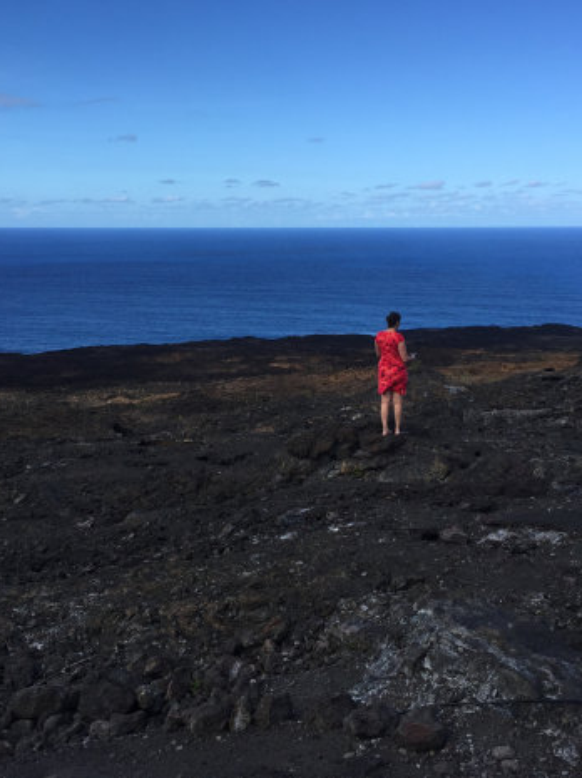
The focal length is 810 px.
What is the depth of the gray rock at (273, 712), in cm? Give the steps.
Opposite edges: (253, 715), (294, 715)
Physical size ≈ 34.4 cm
Apparent size = 294 - 253 = 41 px
Depth = focal length · physical size / apparent size = 810 · 34.4 / 41 = 679.6 cm
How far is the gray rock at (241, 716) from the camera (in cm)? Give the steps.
Opposite edges: (245, 694), (236, 732)
Physical size ≈ 33.2 cm
Apparent size = √((245 - 236)² + (732 - 694)²) = 39 px
Depth = focal length · physical size / apparent size = 810 · 33.2 / 39 = 689.5 cm
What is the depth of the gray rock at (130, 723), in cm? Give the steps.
Opposite edges: (114, 727), (147, 719)
Physical size ≈ 30.0 cm
Apparent size = √((147 - 114)² + (727 - 719)²) = 34 px
Depth = focal length · physical size / apparent size = 810 · 30.0 / 34 = 714.7 cm
